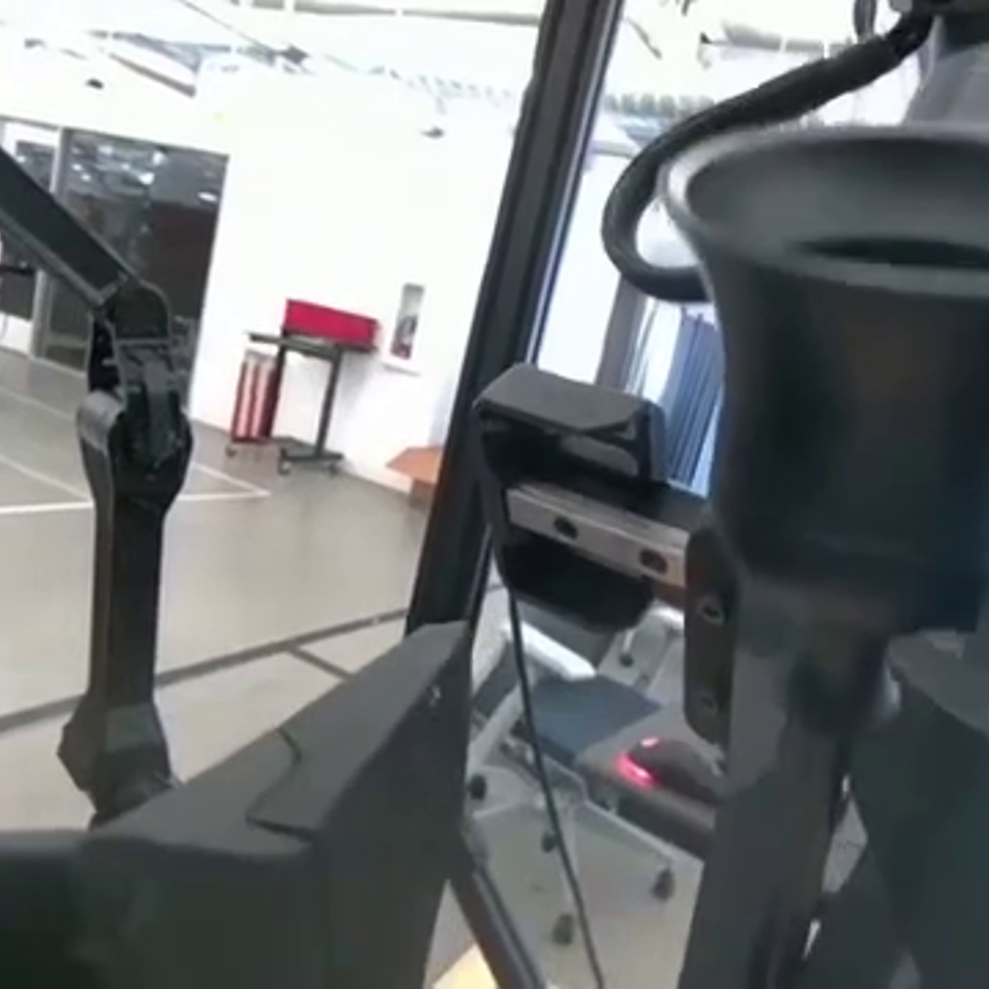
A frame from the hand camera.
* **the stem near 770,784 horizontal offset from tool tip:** 1.6cm to the right
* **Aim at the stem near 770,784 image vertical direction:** down
